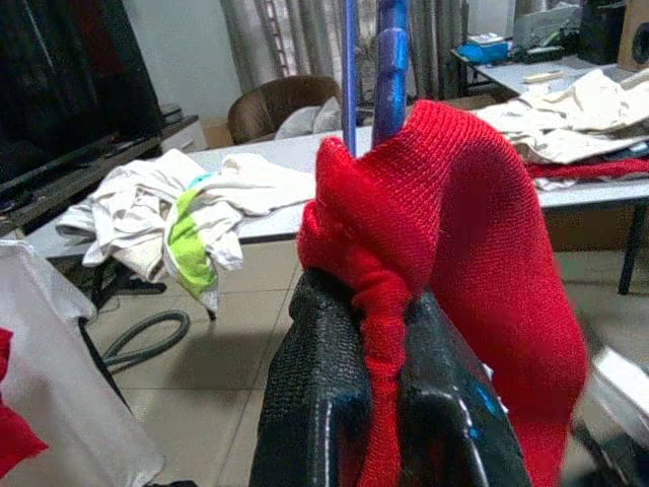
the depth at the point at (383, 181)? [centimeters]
6.6 cm.
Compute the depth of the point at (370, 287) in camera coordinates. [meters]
0.065 m.
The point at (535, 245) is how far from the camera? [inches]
4.2 in.
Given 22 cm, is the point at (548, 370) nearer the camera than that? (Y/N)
Y.
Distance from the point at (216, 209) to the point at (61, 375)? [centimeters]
50.0 cm.
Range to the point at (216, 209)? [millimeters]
819 mm.
